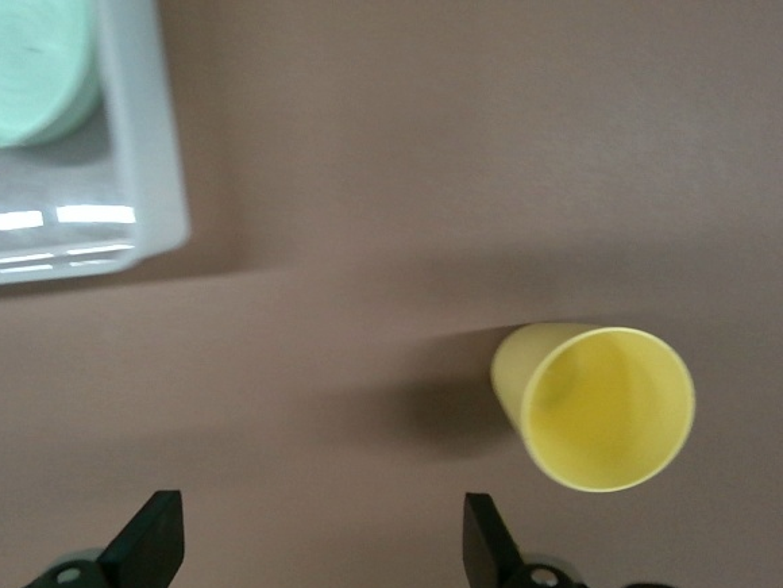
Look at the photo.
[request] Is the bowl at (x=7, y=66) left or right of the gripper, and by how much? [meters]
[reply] Left 0.173 meters.
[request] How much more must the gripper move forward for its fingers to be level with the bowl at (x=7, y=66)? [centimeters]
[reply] 12.6 centimeters.
